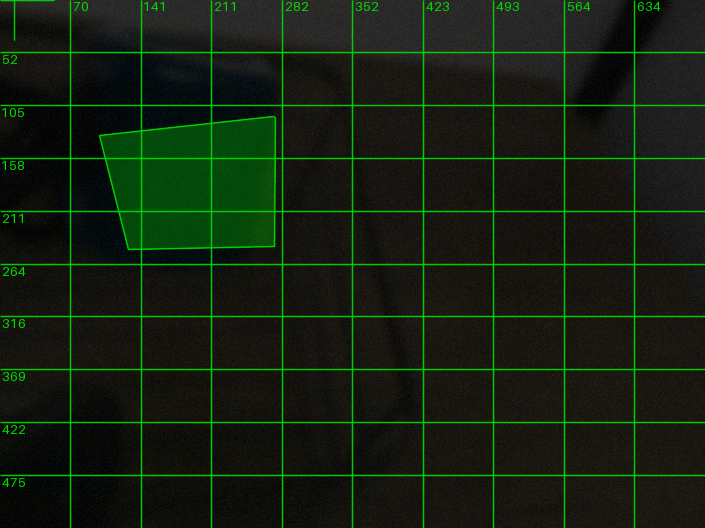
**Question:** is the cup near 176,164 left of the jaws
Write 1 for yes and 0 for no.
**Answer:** 1

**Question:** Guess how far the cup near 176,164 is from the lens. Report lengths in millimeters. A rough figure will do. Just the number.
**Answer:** 249

